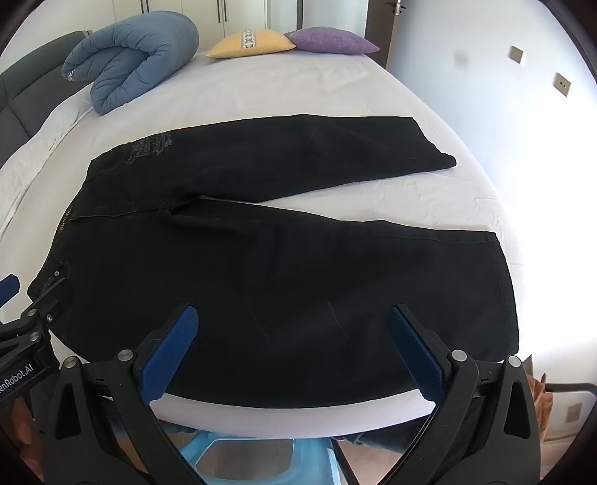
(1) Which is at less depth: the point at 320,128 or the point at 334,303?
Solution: point at 334,303
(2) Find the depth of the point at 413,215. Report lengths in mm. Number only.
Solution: 305
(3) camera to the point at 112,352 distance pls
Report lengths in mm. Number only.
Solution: 207
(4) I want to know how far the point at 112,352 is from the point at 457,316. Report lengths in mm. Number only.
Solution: 436
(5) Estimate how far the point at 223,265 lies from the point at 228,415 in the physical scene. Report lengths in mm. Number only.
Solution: 178
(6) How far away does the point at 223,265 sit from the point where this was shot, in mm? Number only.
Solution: 266
